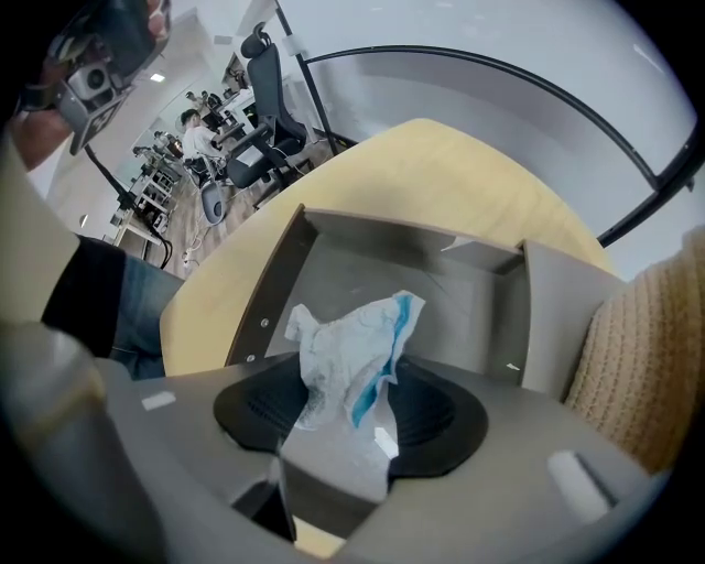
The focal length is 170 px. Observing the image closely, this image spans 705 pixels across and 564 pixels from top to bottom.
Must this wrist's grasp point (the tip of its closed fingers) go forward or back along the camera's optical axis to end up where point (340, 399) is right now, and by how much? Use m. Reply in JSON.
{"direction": "back", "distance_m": 0.031}

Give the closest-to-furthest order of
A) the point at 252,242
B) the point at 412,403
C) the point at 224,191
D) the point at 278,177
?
the point at 412,403
the point at 252,242
the point at 278,177
the point at 224,191

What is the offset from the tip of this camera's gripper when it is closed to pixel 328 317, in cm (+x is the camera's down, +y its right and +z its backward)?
(-2.1, -1.3, -2.6)

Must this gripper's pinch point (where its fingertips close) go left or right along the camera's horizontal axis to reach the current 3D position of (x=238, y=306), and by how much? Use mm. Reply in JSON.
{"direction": "left", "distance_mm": 119}

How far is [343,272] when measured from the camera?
14.2 cm

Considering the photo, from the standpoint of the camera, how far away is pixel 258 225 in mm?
197

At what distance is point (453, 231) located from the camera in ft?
0.319

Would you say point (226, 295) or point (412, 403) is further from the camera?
point (226, 295)

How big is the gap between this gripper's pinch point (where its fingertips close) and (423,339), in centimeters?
5.8

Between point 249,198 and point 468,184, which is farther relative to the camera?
point 249,198

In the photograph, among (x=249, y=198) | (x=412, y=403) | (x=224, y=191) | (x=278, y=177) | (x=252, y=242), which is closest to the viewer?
(x=412, y=403)

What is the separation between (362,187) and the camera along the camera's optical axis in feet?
0.584

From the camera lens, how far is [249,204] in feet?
5.864

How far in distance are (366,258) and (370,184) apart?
3.90 inches

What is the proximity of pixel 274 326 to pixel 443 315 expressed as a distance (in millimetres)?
139

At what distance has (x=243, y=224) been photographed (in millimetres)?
205

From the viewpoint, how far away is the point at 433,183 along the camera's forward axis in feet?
0.527

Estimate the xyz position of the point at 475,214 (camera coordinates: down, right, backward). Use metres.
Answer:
(-0.064, 0.123, -0.139)

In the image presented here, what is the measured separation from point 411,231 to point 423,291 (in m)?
0.046

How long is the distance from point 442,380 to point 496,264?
94mm

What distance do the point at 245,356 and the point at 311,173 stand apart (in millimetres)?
233

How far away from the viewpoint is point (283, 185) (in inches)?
52.85

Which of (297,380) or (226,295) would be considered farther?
(226,295)

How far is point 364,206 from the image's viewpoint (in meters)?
0.169

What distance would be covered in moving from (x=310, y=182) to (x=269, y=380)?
22.5 centimetres

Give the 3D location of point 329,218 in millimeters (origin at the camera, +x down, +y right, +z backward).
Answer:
(-49, -19, -132)

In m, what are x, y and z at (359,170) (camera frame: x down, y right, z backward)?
(-0.138, 0.008, -0.190)
